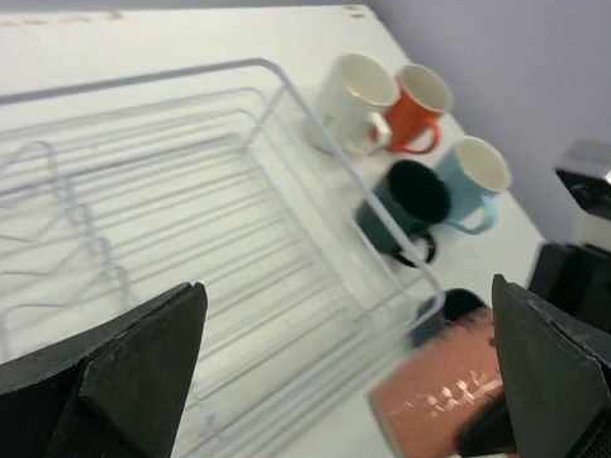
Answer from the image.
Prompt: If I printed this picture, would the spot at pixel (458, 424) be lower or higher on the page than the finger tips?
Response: In the picture, the spot at pixel (458, 424) appears lower than the finger tips.

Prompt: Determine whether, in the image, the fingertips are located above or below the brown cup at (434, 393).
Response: The fingertips appear above the brown cup at (434, 393) in the image.

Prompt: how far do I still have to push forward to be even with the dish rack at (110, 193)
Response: Roughly 0.266 m ahead of the tips.

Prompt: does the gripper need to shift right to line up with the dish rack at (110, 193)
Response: no

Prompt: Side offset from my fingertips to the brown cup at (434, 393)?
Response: Looks like 0.042 m to the right.

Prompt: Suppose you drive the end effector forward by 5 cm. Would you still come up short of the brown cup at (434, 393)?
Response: no

